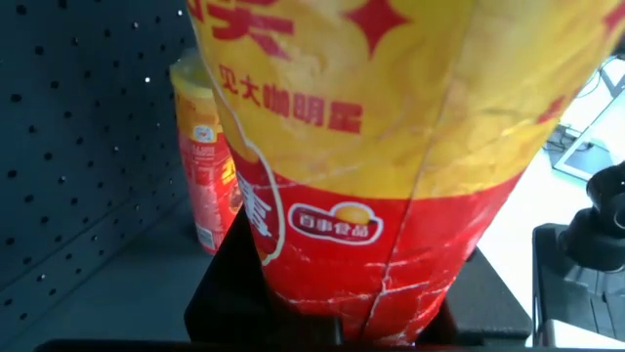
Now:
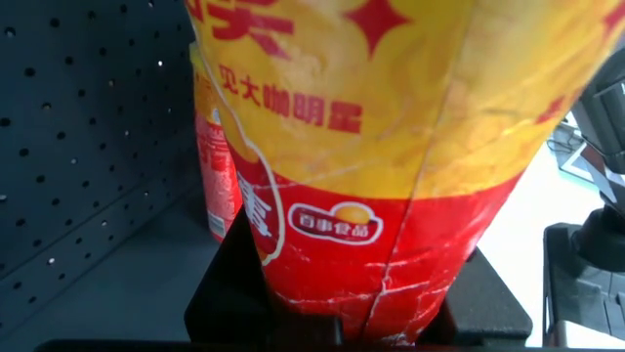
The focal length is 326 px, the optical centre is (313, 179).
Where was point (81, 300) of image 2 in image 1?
[72, 315]
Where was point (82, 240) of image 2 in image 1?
[72, 255]
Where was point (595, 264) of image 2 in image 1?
[581, 263]
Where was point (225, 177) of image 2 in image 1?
[209, 191]
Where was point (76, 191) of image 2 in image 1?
[65, 208]
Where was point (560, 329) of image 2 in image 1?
[548, 328]
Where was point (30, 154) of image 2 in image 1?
[18, 175]
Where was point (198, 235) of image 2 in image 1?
[188, 246]
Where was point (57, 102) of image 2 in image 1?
[43, 123]
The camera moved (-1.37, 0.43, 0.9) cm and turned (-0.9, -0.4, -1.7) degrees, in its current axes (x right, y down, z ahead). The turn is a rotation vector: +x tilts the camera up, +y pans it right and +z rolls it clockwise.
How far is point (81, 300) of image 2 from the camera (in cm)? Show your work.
Match in image 1: (72, 315)
Lens distortion: small
Without the rotation = (72, 315) rotated by (0.9, 0.4, 1.7) degrees = (73, 301)
Shift in x = 73 - 81 = -8 px, too small to triangulate
Depth: about 28.4 cm
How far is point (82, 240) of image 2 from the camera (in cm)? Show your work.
Match in image 1: (72, 255)
Lens distortion: small
Without the rotation = (72, 255) rotated by (0.9, 0.4, 1.7) degrees = (74, 242)
Shift in x = 74 - 82 = -8 px, too small to triangulate
Depth: about 28.7 cm
